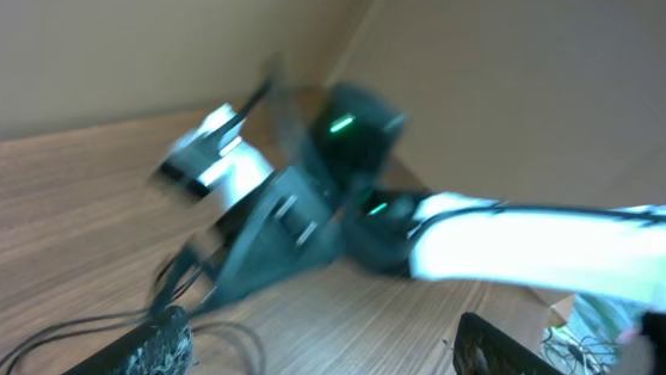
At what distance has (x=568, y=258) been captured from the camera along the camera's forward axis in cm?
27.7

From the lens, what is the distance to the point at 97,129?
23.63 inches

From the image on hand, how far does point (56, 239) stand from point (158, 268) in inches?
4.81

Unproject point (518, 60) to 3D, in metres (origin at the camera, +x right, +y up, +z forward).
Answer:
(0.377, 0.258, 0.789)

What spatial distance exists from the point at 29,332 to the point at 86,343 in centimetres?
5.4

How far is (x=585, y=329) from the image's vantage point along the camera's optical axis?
232.3 centimetres

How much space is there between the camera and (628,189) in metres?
0.753

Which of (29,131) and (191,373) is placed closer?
(191,373)

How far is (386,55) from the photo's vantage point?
36.90 inches

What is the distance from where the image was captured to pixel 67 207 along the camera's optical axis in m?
0.496

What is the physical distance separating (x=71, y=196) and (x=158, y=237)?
0.123 metres

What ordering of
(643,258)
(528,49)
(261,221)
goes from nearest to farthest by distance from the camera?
(261,221) → (643,258) → (528,49)

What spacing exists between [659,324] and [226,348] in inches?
17.05

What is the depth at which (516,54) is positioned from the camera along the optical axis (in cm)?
78.7

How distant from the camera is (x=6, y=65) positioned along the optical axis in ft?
1.508

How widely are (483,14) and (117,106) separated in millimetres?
719

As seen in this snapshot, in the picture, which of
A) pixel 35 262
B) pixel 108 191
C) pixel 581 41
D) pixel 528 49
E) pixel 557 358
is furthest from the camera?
pixel 557 358

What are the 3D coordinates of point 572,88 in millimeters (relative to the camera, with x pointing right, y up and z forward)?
(465, 191, 754)

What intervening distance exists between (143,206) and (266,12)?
0.410m

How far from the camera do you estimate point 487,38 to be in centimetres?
80.7

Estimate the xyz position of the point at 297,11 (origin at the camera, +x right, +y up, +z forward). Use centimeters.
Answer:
(-7.0, 34.9, 76.7)

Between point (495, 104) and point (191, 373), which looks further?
point (495, 104)
